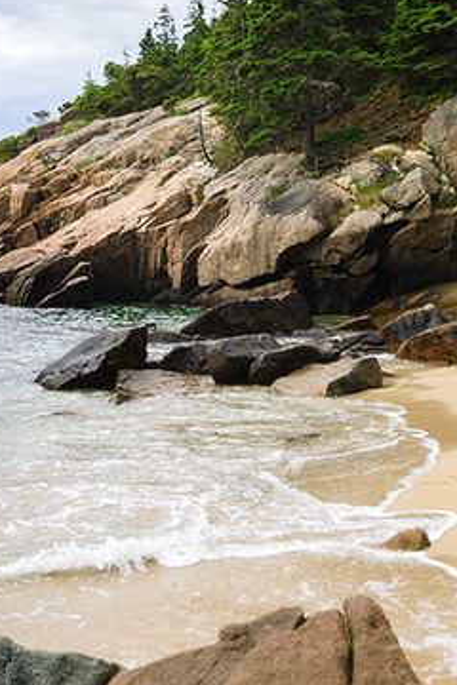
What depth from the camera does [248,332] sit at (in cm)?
2447

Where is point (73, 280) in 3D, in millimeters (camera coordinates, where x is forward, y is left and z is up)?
(38338, 7699, 3076)

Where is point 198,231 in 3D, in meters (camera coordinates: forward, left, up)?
(35.62, 1.37, 5.12)

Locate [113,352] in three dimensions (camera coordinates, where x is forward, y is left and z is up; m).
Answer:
(18.13, 2.70, -0.24)

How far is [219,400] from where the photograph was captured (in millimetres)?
15920

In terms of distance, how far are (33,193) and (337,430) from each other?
4175cm

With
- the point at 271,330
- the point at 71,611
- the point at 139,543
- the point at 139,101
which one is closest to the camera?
the point at 71,611

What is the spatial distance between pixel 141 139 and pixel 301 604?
46925 mm

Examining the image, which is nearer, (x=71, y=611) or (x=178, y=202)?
(x=71, y=611)

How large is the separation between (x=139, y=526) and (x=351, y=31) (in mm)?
34913

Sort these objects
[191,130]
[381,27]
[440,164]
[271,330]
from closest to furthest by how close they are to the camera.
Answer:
[271,330], [440,164], [381,27], [191,130]

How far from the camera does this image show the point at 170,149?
47.7 m

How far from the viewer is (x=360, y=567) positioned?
6.56m

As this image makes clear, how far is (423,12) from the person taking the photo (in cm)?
3145

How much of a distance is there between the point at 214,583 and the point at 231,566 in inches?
14.8

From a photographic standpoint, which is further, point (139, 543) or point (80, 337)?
point (80, 337)

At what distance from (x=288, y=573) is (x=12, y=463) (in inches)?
225

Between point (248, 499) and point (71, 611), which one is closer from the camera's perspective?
point (71, 611)

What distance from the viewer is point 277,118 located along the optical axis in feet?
115

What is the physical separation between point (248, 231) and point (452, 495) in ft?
75.4

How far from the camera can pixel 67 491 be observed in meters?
9.41

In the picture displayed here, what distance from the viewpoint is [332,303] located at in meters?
29.6

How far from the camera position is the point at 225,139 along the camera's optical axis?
41992 mm
